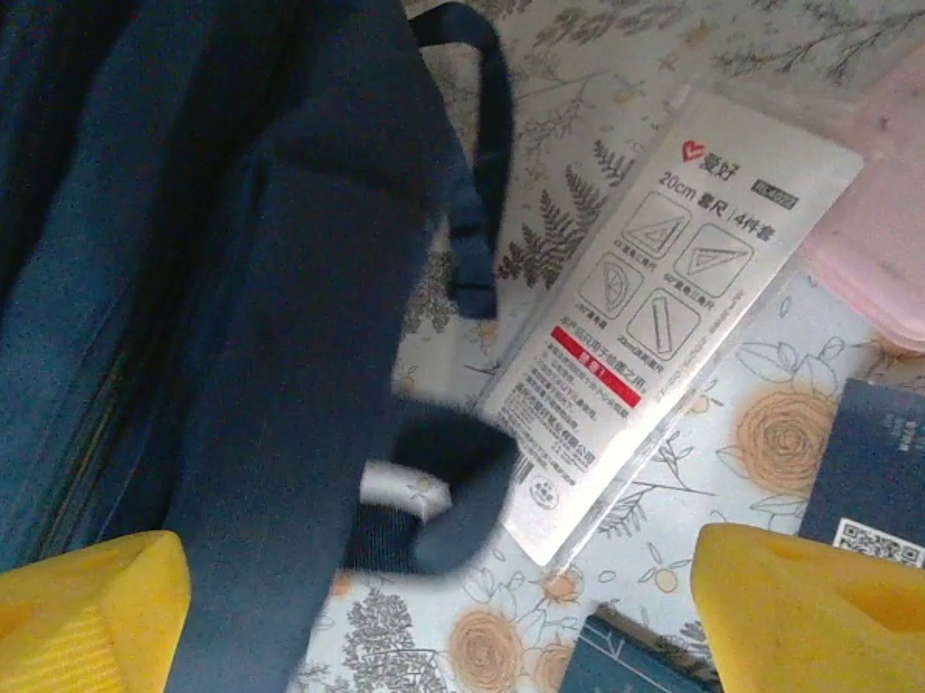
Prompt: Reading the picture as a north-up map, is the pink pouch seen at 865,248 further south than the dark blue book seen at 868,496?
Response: no

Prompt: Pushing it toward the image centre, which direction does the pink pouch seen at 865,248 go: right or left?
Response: left

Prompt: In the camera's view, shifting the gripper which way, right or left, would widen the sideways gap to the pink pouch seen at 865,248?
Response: left

